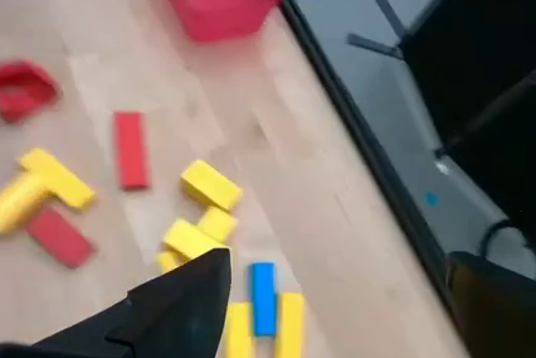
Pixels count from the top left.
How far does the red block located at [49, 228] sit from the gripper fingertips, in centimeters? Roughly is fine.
38 centimeters.

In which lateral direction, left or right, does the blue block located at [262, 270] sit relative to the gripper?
Left.

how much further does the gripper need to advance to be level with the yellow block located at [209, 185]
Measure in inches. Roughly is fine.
13 inches.

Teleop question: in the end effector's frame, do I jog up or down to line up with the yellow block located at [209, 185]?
Down.

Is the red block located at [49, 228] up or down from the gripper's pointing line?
Down.

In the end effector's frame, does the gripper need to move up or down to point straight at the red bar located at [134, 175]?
Down.

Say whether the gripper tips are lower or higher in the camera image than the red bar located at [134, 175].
Lower.

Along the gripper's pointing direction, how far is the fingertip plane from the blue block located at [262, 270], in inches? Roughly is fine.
11 inches.

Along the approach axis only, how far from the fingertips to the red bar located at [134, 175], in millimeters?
318 millimeters.

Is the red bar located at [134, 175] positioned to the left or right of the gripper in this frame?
Left.

